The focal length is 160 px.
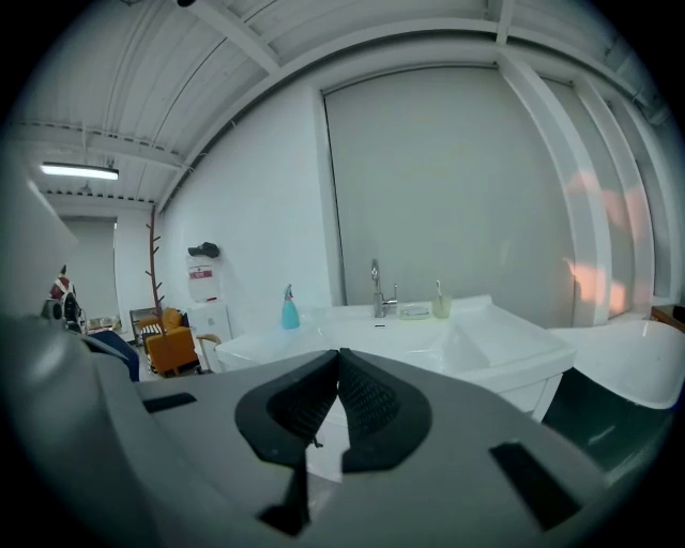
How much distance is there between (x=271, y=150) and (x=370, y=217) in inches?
36.28

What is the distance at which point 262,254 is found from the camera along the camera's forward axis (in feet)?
3.37

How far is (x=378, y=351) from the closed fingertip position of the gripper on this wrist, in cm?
59.1

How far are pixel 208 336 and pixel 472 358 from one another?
4.509 feet

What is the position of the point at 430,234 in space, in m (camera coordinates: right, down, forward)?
(0.471, -0.193, 0.789)

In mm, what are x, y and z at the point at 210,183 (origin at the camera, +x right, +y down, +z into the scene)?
(-1457, -966, 1355)

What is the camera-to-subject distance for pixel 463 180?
69.6 cm

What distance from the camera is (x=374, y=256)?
911 millimetres

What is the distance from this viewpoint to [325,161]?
940 millimetres

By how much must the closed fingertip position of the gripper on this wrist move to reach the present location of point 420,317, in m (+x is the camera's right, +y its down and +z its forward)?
(0.324, 0.137, 0.505)

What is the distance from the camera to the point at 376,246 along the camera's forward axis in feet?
2.97

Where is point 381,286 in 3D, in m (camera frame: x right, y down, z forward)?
(0.222, 0.087, 0.901)

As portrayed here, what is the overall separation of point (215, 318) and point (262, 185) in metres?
1.14

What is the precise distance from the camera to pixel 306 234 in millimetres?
888

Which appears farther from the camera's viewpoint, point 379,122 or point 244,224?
point 244,224

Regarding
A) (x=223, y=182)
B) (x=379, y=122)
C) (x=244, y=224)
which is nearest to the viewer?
(x=379, y=122)

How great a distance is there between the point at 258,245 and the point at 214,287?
0.66 m

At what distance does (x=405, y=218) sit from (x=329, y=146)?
0.77 m

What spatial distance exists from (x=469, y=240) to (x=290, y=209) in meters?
1.03

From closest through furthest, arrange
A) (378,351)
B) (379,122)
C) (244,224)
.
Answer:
(378,351)
(379,122)
(244,224)

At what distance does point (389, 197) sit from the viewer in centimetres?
86.2

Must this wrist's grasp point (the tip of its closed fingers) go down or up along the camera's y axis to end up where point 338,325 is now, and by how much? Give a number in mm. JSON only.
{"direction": "down", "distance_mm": 198}

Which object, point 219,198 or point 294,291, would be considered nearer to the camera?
point 294,291

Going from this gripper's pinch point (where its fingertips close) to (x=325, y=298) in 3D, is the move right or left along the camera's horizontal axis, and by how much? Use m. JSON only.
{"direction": "left", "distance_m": 0.083}

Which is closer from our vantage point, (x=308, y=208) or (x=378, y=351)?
(x=378, y=351)

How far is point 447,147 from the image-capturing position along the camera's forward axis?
70.8cm

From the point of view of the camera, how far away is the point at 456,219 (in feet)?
2.40
